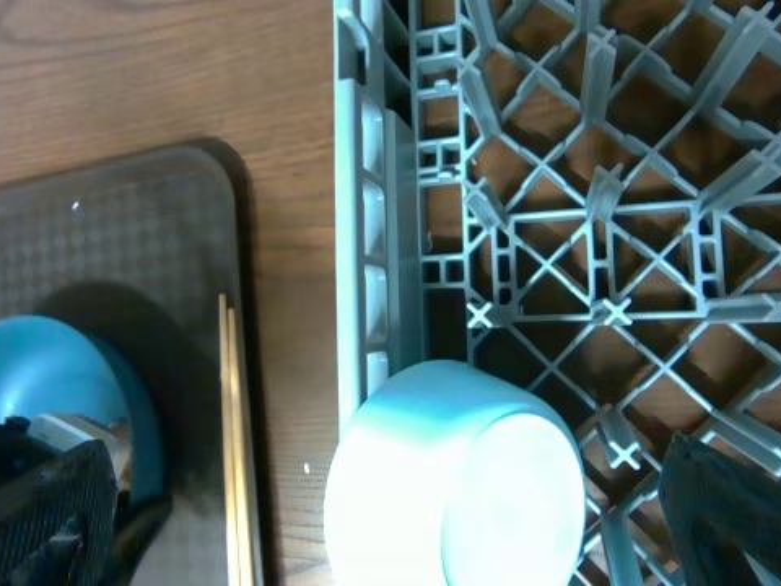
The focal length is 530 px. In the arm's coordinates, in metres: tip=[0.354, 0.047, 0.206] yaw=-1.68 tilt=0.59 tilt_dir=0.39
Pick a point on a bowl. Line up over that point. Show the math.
Bowl: at (456, 487)
Where the gripper would land: (484, 406)
Offset right in the image ≈ -0.008 m
Offset up in the image ≈ -0.027 m
Image right, in the arm's axes = (cos(yaw), sin(yaw)) = (cos(-1.68), sin(-1.68)) = (-0.109, -0.994)
Image up, in the arm's axes = (-sin(yaw), cos(yaw)) = (0.994, -0.109)
Move = offset right × image right + offset up × image up = -0.008 × (-0.109, -0.994) + (-0.027) × (0.994, -0.109) = (-0.026, 0.011) m
Target = tip + move = (0.354, 0.047) + (-0.026, 0.011) = (0.328, 0.058) m
Length of the move = √((-0.026)² + 0.011²) = 0.028 m
Lined up before moving (within 0.02 m)? 0.028 ≥ 0.02, so no
